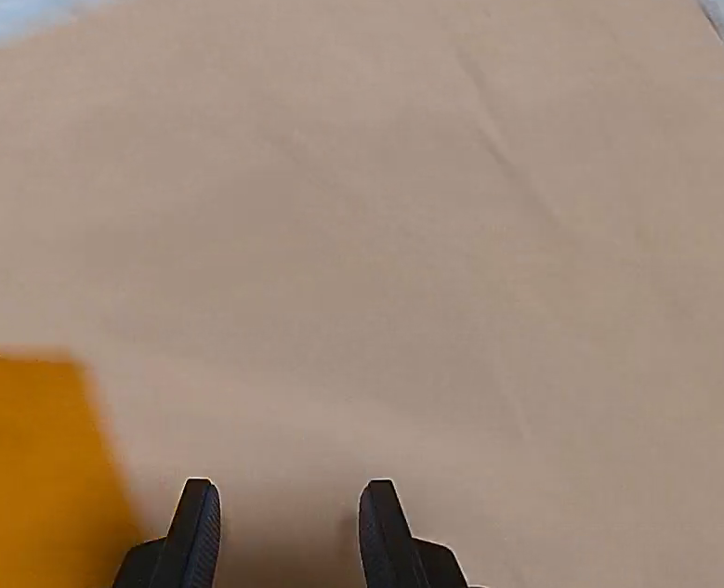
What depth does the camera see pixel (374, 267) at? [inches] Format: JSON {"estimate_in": 8.4}
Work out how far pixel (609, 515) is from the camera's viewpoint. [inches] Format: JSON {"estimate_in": 7.6}
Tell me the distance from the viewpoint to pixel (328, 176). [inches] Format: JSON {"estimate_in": 9.0}
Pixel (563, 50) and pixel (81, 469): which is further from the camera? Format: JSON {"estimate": "pixel (563, 50)"}
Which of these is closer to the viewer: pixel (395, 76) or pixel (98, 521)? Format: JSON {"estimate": "pixel (98, 521)"}
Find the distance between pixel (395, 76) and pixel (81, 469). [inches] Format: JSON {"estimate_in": 8.7}
